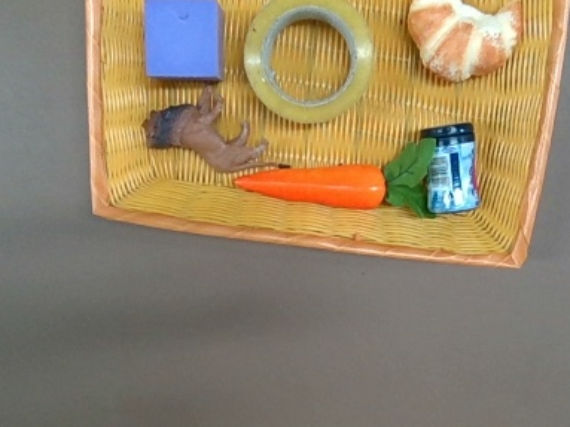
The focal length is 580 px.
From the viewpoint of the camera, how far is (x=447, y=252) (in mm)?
520

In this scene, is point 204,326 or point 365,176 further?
point 204,326

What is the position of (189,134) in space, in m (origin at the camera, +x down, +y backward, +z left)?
(-0.071, -0.539, 0.086)

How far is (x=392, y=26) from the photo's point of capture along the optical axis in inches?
21.46

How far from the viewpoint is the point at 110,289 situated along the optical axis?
59.4 centimetres

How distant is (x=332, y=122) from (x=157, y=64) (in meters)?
0.17

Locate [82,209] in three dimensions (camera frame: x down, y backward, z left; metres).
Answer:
(-0.003, -0.586, 0.199)

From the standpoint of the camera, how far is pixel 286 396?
0.60 metres

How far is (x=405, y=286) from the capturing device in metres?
0.57

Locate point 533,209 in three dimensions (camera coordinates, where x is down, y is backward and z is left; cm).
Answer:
(-0.4, -50.2, -22.2)

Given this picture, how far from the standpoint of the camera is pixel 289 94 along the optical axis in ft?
1.83

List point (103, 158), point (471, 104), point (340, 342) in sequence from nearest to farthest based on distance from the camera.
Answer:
point (103, 158)
point (471, 104)
point (340, 342)

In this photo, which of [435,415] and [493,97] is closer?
[493,97]

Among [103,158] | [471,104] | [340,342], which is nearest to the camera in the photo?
[103,158]

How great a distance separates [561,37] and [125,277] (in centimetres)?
45.9

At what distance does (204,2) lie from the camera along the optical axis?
493 mm

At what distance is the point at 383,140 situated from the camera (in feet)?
1.84

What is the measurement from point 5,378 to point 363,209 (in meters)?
0.42

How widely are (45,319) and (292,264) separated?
0.26 metres

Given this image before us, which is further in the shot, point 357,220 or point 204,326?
point 204,326

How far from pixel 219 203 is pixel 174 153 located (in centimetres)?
6.8

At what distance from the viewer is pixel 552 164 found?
548mm
